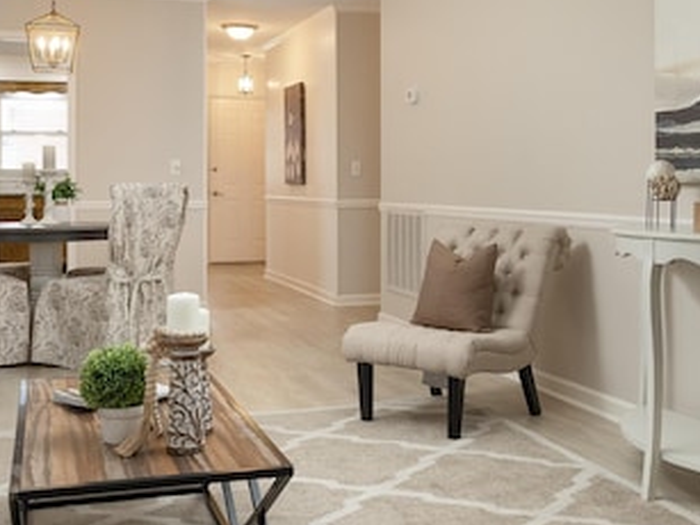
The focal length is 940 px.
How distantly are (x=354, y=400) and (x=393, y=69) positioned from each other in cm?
291

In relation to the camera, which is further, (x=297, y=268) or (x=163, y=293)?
(x=297, y=268)

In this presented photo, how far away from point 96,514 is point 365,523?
832 mm

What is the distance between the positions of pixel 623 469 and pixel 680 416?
0.32m

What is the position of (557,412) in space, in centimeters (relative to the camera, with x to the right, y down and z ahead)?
(95, 68, 437)

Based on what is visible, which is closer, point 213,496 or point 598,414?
point 213,496

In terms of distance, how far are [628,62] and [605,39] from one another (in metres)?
0.21

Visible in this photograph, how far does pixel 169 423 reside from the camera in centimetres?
227

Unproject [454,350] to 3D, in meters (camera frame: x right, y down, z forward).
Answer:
(0.42, 0.35, 3.84)

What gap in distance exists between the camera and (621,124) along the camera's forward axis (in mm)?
4064

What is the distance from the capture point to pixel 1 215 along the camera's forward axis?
7.88m

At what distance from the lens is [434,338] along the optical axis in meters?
3.95

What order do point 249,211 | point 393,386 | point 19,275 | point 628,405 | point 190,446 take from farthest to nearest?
point 249,211 > point 19,275 > point 393,386 > point 628,405 > point 190,446

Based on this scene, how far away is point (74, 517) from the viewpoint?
2949mm

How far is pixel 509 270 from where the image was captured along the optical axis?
14.2 ft

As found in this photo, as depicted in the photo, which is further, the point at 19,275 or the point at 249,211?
the point at 249,211

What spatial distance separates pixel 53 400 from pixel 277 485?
0.96 meters

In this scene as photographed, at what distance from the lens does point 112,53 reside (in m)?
7.23

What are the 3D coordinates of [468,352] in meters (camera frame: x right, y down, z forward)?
(0.48, 0.36, 3.83)

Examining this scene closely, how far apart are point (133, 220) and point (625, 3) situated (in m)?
2.87

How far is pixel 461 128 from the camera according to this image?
5605 millimetres

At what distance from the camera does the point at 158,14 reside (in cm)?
733

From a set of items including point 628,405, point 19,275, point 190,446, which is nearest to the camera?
point 190,446
